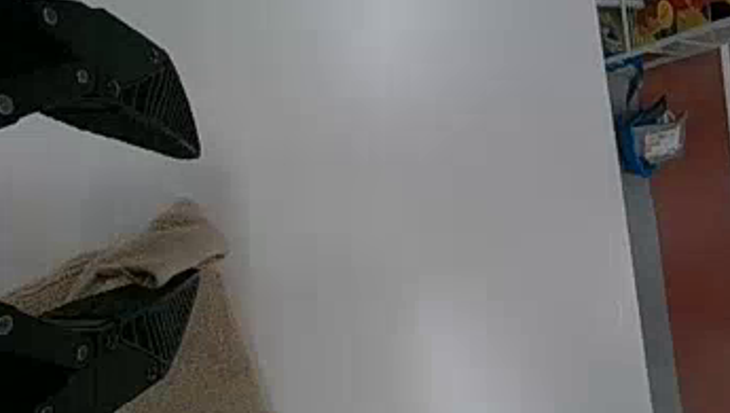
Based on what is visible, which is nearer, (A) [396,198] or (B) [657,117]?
(A) [396,198]

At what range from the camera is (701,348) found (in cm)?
217.6

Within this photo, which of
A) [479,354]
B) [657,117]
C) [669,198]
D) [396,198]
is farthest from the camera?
[669,198]

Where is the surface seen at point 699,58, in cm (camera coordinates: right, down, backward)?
(163.2, -72.3, -224.5)

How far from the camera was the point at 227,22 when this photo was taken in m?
0.255

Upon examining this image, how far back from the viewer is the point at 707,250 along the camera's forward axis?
2236 mm

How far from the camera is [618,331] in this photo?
0.440m

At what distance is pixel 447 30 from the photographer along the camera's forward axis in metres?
0.339

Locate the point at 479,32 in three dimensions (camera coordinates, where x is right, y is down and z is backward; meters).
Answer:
(0.088, -0.134, -0.356)

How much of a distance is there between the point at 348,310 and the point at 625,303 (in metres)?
0.310

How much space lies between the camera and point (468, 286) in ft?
1.123

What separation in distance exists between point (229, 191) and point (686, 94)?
2.545 m

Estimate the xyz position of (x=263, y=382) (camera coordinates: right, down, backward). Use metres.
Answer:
(-0.058, 0.100, -0.258)

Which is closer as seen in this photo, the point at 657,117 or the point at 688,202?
the point at 657,117

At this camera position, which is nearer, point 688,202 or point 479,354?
point 479,354

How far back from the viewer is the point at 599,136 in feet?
1.423

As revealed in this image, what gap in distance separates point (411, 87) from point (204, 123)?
14.5 cm

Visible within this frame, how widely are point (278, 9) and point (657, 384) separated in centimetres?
230.8

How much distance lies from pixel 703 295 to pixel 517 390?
240.2 centimetres

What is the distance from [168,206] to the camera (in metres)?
0.235

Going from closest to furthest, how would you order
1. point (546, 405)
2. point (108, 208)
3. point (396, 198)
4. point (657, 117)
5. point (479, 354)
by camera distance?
1. point (108, 208)
2. point (396, 198)
3. point (479, 354)
4. point (546, 405)
5. point (657, 117)

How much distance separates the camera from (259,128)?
26.3 cm

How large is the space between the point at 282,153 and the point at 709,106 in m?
2.730
